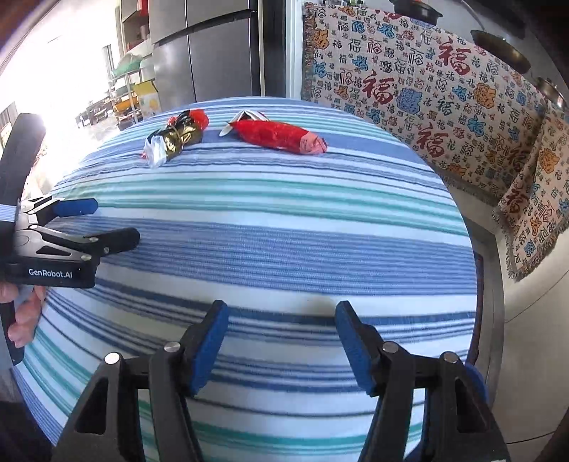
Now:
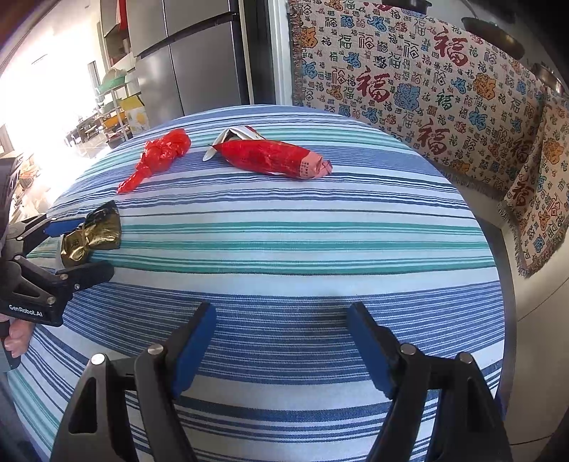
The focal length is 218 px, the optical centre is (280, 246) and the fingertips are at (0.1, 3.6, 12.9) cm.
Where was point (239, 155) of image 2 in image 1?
[251, 131]
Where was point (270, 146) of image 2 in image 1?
[277, 126]
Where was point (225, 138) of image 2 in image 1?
[240, 118]
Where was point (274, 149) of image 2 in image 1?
[279, 128]
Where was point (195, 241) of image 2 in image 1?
[210, 190]
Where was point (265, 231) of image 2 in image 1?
[268, 186]
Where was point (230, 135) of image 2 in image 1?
[245, 116]
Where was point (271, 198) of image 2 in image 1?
[275, 164]
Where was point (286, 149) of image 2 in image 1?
[290, 128]
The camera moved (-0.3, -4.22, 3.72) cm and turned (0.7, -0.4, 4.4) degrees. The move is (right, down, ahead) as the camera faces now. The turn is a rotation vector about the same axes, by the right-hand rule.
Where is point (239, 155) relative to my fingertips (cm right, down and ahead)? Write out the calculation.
Same point in image 1: (251, 131)
Lens distortion: too large to triangulate
Estimated depth: about 20.4 cm
Right of the camera: about -4.1 cm
Down from the camera: about -9.2 cm
From the fingertips = (right, down, depth) - fingertips = (-4.1, -9.2, 20.4) - (0.1, 3.6, 12.9) = (-4.2, -12.8, 7.5) cm
Between the fingers? no
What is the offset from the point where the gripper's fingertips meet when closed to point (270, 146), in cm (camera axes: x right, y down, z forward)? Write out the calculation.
Same point in image 1: (277, 126)
Lens distortion: too large to triangulate
Estimated depth: about 19.4 cm
Right of the camera: about -0.9 cm
Down from the camera: about -9.6 cm
From the fingertips = (right, down, depth) - fingertips = (-0.9, -9.6, 19.4) - (0.1, 3.6, 12.9) = (-1.0, -13.2, 6.5) cm
Between the fingers? no
